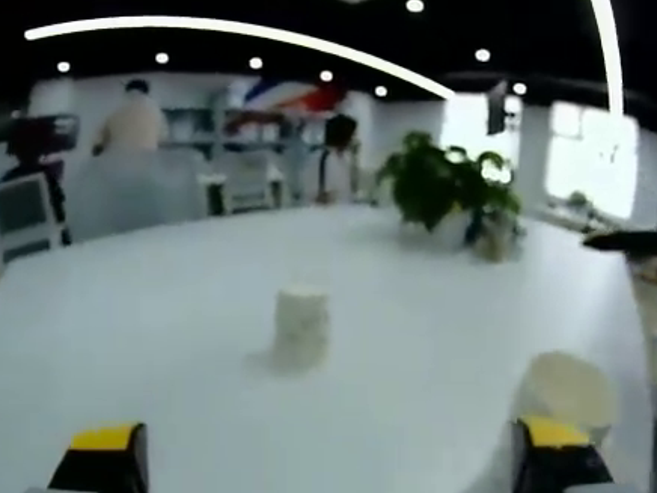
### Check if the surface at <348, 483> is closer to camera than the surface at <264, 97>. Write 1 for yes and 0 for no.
1

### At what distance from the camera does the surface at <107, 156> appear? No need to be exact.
About 81 centimeters.

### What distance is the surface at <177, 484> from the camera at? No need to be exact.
Close to 16 centimeters.

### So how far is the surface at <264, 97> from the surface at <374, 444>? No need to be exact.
576 centimeters or so.

